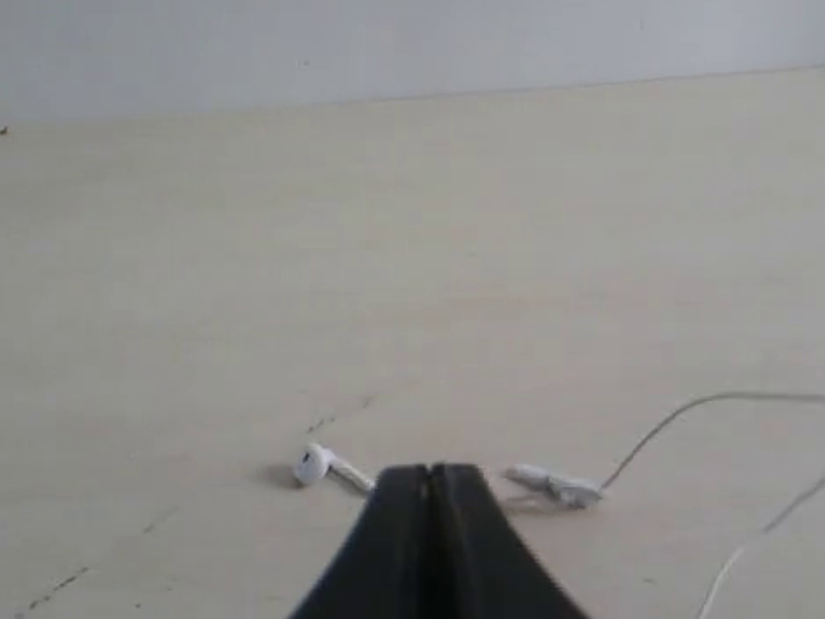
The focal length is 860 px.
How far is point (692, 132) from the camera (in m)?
0.603
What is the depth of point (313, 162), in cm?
59.1
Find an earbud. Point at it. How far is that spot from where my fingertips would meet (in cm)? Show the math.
Where the fingertips would meet: at (431, 528), depth ≈ 12.0 cm
Earbud: at (569, 491), depth ≈ 34.3 cm
Forward = object depth − fingertip depth = 34.3 − 12.0 = 22.3 cm
Right of the fingertips ≈ 5.8 cm
Down from the fingertips ≈ 4.5 cm
Distance = √(forward² + right² + down²) = √(22.3² + 5.8² + 4.5²) = 23.5 cm
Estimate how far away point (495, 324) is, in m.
0.433
